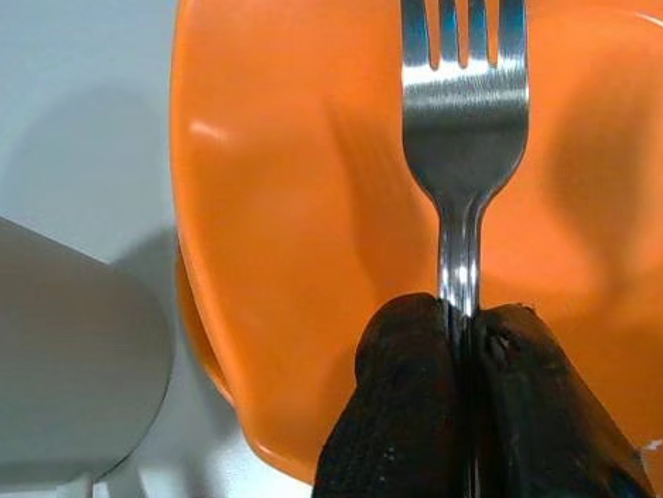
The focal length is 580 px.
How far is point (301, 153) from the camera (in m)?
0.17
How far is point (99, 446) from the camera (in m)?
0.18
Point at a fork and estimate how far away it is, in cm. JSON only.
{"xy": [465, 126], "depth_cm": 11.0}
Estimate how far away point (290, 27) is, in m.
0.17
